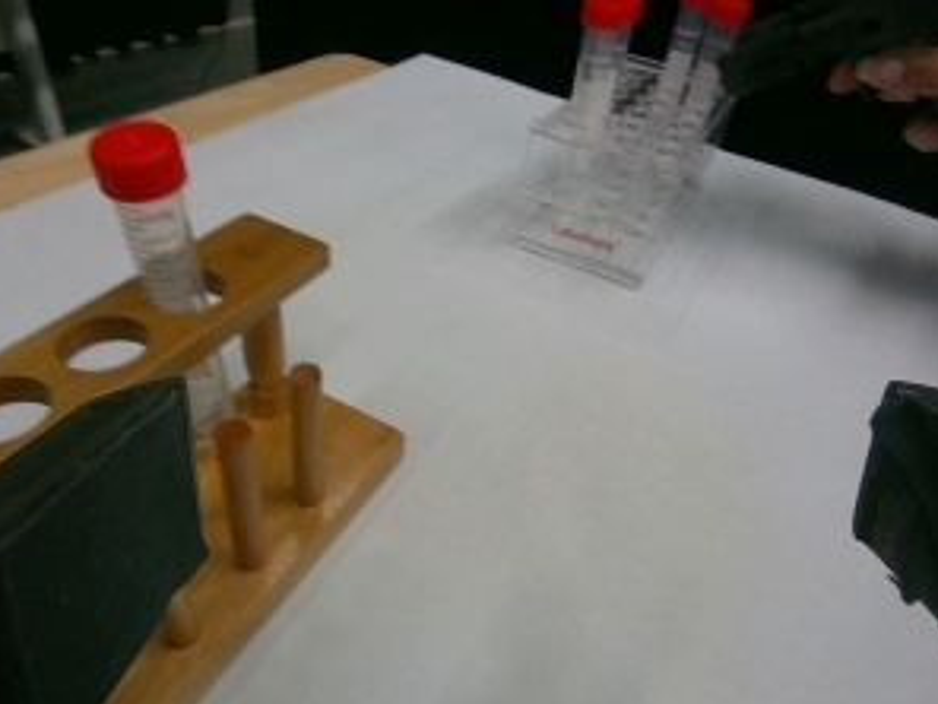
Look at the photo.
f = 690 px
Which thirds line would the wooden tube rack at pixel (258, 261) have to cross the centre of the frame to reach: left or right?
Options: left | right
right
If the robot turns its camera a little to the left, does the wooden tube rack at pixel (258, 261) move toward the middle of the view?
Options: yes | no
yes
